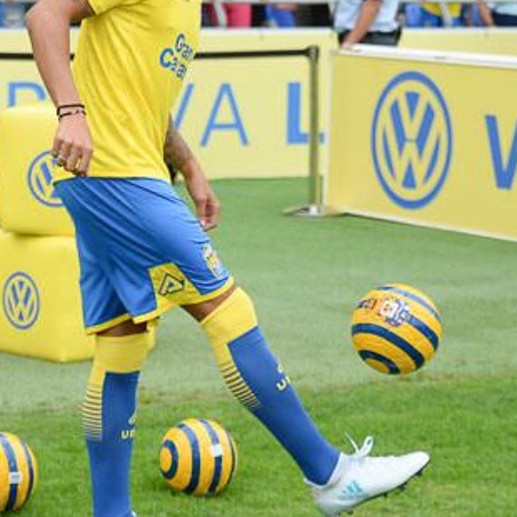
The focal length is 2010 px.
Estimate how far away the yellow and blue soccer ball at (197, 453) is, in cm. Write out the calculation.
Edge pixels: (197, 418), (197, 497)
True size ≈ 27.1 cm
Size in pixels = 497 - 418 = 79 px
Distance from the camera = focal length * true size / size in pixels = 2010 * 27.1 / 79 = 689.5 cm
